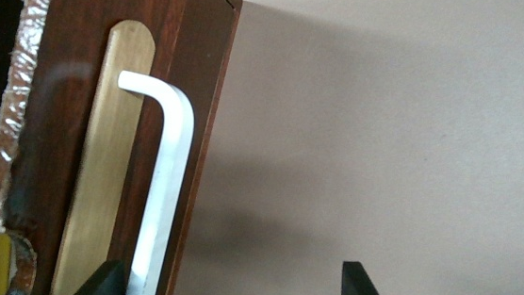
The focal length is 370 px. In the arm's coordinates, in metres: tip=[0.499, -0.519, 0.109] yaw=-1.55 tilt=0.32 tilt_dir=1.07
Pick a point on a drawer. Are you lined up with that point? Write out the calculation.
Drawer: pixel (94, 102)
Spot straight below the gripper: (287, 234)
Error right in the picture ≈ -0.038 m
Error up in the picture ≈ 0.077 m
Picture right, in the arm's axes = (cos(yaw), sin(yaw)) = (cos(-1.55), sin(-1.55)) = (0.021, -1.000)
Picture up, in the arm's axes = (-sin(yaw), cos(yaw)) = (1.000, 0.021)
Move = error right × picture right + error up × picture up = -0.038 × (0.021, -1.000) + 0.077 × (1.000, 0.021) = (0.076, 0.040) m
Goal = tip + move = (0.499, -0.519) + (0.076, 0.040) = (0.575, -0.479) m
Length of the move = √(0.076² + 0.040²) = 0.086 m
Lined up (within 0.02 m)? 0.086 ≥ 0.02, so no
